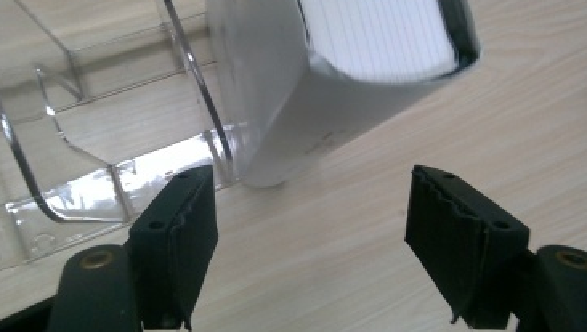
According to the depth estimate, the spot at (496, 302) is 0.074 m from the camera.
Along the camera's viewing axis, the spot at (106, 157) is 0.259 m out.
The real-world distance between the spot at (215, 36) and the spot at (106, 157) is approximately 0.123 m.
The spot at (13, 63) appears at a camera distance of 0.253 m.
